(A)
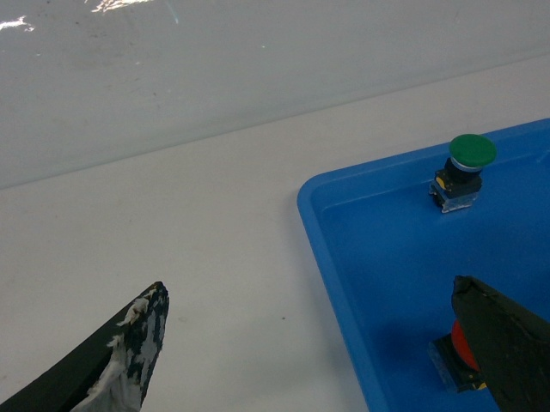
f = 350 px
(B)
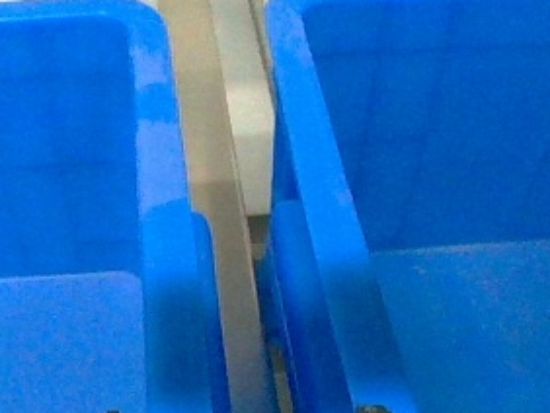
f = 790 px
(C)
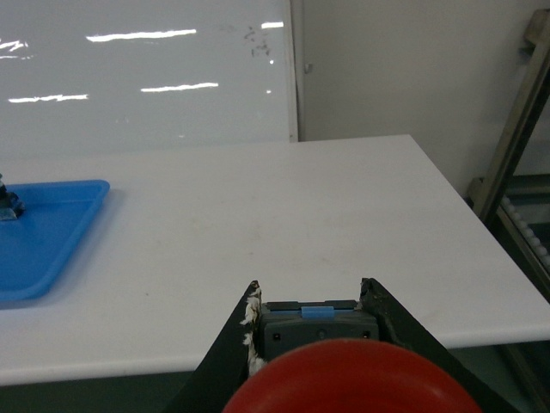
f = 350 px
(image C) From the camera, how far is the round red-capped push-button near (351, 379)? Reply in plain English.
Roughly 6.0 cm.
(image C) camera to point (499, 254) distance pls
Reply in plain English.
Its depth is about 48.7 cm.
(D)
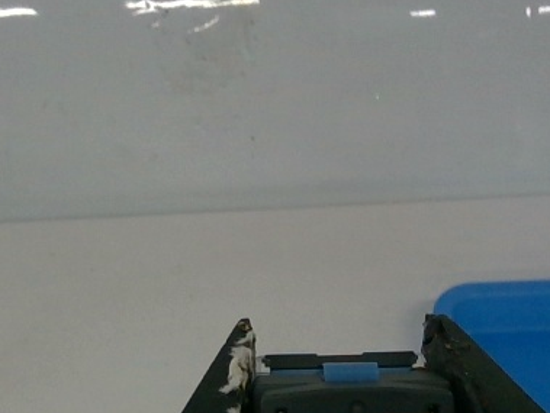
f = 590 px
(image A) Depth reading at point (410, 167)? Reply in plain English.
Looks like 35.9 cm.
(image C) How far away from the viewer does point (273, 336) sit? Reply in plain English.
Somewhere near 8.3 cm.
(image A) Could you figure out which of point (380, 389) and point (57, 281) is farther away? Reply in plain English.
That would be point (57, 281).
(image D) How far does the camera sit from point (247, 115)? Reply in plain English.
55.1 cm.
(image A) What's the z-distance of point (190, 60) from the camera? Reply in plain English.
About 42.3 cm.
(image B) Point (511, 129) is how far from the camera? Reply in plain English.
38.7 cm from the camera.
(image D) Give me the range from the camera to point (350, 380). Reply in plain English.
Roughly 8.6 cm from the viewpoint.
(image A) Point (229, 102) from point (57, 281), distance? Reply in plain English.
Around 29.3 cm.
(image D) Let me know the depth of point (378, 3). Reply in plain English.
Close to 51.8 cm.
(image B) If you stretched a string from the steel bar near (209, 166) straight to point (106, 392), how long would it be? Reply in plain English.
Approximately 14.4 cm.
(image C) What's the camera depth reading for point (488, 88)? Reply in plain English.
Depth: 105.2 cm.
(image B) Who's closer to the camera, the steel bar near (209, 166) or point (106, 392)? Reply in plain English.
Going with point (106, 392).
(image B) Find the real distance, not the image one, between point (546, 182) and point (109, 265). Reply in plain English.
About 22.6 cm apart.
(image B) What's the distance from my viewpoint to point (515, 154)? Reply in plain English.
I'd estimate 39.9 cm.
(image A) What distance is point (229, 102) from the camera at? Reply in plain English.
The depth is 46.4 cm.
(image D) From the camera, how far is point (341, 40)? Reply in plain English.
Estimated at 52.9 cm.
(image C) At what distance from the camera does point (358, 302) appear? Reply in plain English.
Approximately 9.9 cm.
